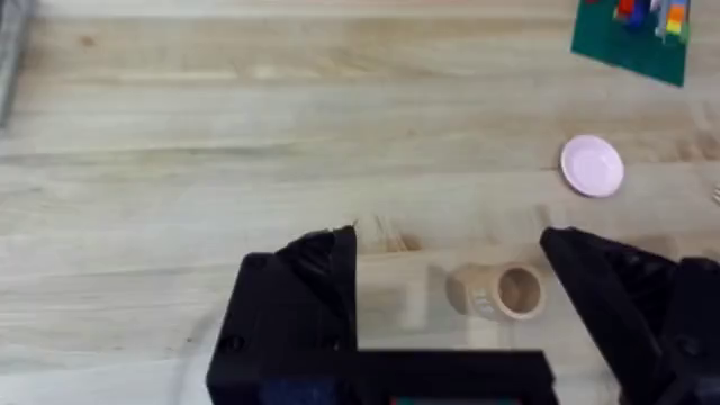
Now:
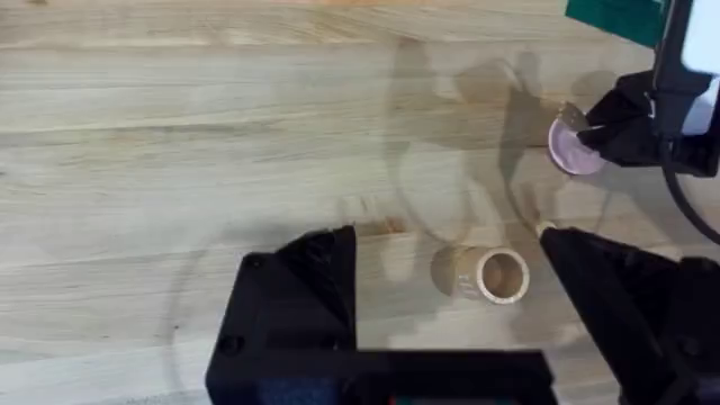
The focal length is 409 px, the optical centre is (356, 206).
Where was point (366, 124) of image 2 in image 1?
[380, 147]
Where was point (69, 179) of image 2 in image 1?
[98, 195]
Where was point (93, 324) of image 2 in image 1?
[108, 336]
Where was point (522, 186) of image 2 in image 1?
[538, 207]
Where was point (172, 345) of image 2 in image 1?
[184, 359]
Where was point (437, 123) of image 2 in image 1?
[449, 146]
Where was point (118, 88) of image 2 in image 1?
[151, 114]
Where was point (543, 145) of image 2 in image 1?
[556, 167]
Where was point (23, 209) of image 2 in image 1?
[53, 222]
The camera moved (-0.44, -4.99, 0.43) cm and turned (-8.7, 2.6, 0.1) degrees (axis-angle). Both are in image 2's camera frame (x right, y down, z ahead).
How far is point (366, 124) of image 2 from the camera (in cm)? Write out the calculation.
Same point in image 1: (380, 147)
Lens distortion: small
Corrected for the turn = (380, 147) rotated by (8.7, -2.6, -0.1) degrees = (362, 82)
Disparity in y = 82 - 124 = -42 px
Pixels from centre = 82 - 206 = -124 px
Depth = (focal length * move down - pixels from centre * move ahead) / disparity = (409 * (-4.99) - (-124) * 0.43) / (-42) = (-2040.91 - (-53.32)) / (-42) = -1987.59 / (-42) = 47.3 cm
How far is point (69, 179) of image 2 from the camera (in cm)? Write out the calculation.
Same point in image 1: (98, 195)
Lens distortion: small
Corrected for the turn = (98, 195) rotated by (8.7, -2.6, -0.1) degrees = (67, 131)
Disparity in y = 131 - 179 = -48 px
Pixels from centre = 131 - 206 = -75 px
Depth = (focal length * move down - pixels from centre * move ahead) / disparity = (409 * (-4.99) - (-75) * 0.43) / (-48) = (-2040.91 - (-32.25)) / (-48) = -2008.66 / (-48) = 41.8 cm
